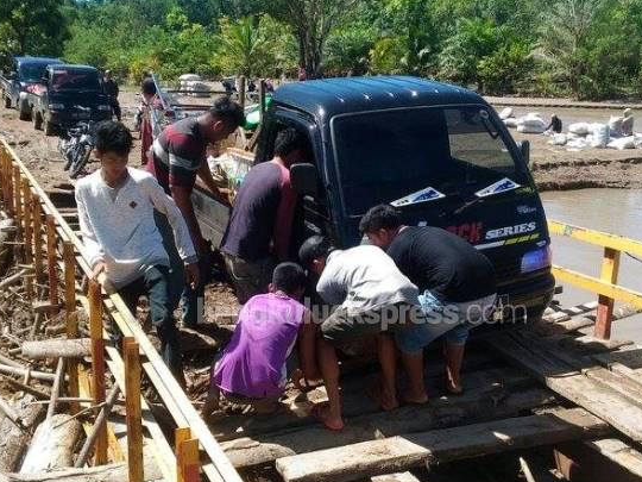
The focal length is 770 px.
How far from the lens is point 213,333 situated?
5.78 m

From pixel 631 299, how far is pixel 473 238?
1.34 m

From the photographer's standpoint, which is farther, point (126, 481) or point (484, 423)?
point (484, 423)

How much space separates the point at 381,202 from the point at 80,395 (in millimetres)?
2293

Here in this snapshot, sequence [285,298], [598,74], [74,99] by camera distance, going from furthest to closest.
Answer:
[598,74]
[74,99]
[285,298]

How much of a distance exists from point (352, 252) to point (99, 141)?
152 cm

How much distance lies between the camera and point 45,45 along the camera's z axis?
1711 inches

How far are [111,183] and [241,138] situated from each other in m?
6.81

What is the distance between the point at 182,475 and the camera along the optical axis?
233 cm

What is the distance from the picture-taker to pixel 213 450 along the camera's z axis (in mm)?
2370

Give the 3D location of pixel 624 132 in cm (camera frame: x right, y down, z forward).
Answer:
(915, -326, 2269)

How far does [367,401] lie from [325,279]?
83 cm

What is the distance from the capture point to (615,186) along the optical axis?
17.4 m

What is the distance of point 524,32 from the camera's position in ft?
158

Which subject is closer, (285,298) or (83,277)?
(285,298)

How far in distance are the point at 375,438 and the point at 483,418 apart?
0.73 metres

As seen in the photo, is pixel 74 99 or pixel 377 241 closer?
pixel 377 241

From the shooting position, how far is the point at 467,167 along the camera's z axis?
5232 millimetres

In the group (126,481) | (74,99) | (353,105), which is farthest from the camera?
(74,99)

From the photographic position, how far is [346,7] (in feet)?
91.6

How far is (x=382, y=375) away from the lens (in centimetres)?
460

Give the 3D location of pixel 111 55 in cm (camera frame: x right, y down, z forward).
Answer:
(-1366, -1210, 5111)

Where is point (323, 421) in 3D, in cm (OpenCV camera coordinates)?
(2, 101, 428)
